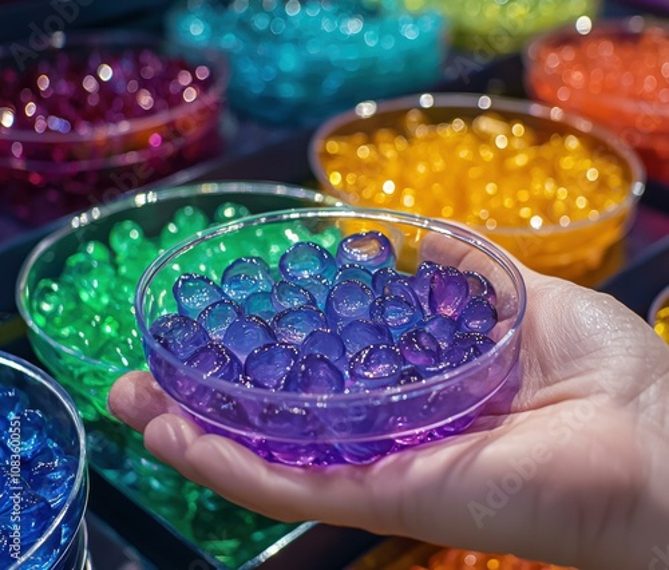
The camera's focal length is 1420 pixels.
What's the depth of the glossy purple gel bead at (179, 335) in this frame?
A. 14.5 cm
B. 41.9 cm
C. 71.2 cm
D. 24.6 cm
B
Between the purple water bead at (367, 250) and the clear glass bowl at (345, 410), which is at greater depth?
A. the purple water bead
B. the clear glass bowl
A
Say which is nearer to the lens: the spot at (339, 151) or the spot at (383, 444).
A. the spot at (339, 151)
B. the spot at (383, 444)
B
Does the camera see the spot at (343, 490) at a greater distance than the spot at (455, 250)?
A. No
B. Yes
A
